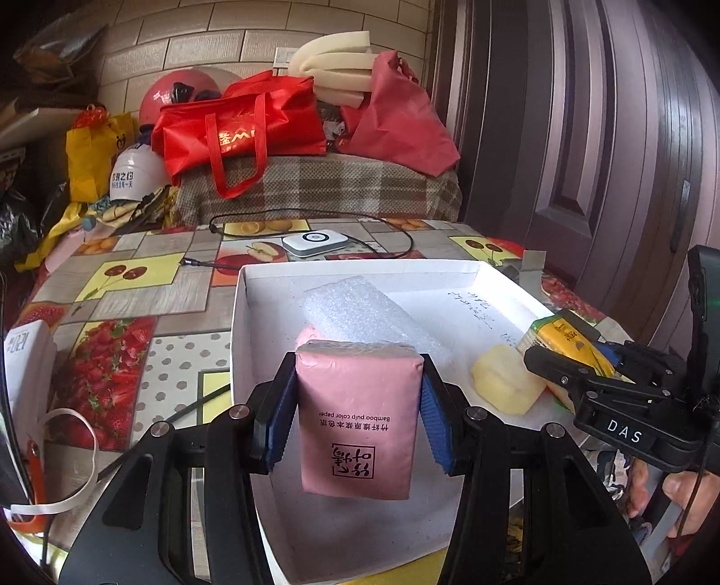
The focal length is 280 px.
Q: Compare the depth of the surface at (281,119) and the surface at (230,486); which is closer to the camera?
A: surface at (230,486)
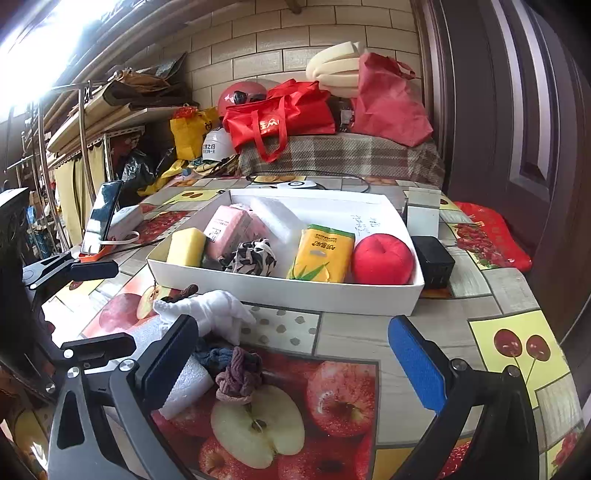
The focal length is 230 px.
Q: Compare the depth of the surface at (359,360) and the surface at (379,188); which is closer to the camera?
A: surface at (359,360)
